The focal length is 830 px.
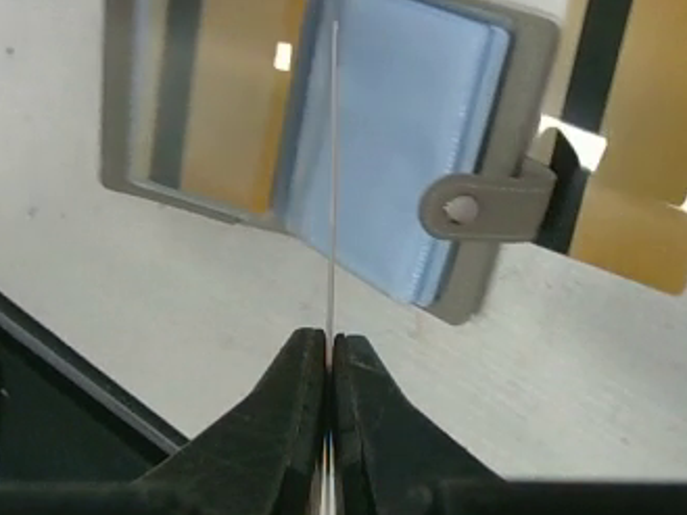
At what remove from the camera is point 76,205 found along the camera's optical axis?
1.297ft

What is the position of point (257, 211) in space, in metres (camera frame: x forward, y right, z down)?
(0.305, -0.032, -0.017)

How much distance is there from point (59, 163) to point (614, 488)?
0.39 m

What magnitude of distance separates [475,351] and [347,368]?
175 mm

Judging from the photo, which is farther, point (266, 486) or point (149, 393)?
point (149, 393)

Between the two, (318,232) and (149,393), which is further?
(149,393)

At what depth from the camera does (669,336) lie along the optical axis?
0.803 feet

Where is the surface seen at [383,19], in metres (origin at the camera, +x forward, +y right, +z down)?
(0.258, 0.012, -0.075)

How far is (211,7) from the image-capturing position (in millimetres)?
275

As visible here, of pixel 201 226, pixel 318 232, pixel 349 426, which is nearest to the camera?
pixel 349 426

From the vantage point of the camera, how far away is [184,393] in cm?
39.0

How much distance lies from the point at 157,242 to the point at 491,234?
0.18 meters

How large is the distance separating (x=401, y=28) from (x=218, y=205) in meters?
0.10

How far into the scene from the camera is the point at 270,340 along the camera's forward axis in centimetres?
34.6

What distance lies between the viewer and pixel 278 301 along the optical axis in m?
0.34

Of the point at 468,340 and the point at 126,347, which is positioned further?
the point at 126,347

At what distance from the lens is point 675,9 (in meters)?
0.22

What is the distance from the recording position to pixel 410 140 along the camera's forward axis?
0.867 feet

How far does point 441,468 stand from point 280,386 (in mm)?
32

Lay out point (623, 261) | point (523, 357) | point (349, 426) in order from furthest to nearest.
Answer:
1. point (523, 357)
2. point (623, 261)
3. point (349, 426)

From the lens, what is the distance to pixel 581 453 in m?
0.28

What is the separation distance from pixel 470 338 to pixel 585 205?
0.07m

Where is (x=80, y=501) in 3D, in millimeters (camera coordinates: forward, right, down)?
(33, -11, 10)
